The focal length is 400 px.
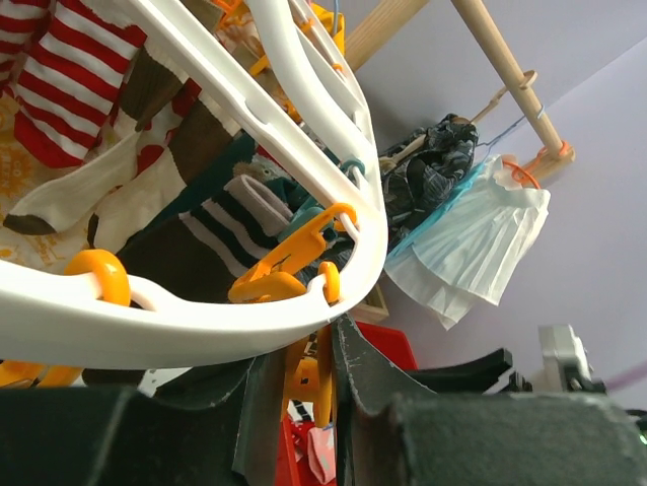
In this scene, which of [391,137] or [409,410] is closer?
[409,410]

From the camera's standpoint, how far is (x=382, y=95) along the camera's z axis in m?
0.747

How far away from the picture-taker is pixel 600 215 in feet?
2.434

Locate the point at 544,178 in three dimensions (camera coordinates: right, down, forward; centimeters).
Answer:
(45.8, -13.5, 80.9)

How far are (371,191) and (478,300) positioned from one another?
56.9 cm

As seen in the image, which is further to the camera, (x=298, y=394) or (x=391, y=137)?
(x=391, y=137)

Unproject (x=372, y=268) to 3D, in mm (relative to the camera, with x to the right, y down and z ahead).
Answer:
(18, 9, 143)

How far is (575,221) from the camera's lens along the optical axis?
76.8cm

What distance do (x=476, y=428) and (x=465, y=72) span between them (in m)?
0.823

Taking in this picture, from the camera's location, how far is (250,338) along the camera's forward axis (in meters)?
0.090

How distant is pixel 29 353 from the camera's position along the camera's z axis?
0.222 ft

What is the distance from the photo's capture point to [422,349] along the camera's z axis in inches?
35.97

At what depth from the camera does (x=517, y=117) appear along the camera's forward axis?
0.735 metres

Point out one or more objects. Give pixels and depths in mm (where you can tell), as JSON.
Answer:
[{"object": "red-white striped sock", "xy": [45, 71]}, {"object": "orange clip", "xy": [305, 378], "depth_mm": 124}]

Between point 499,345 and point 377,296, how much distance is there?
0.321 meters

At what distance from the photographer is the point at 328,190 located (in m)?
0.167

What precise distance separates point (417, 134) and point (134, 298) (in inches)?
32.81

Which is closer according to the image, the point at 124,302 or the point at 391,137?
the point at 124,302
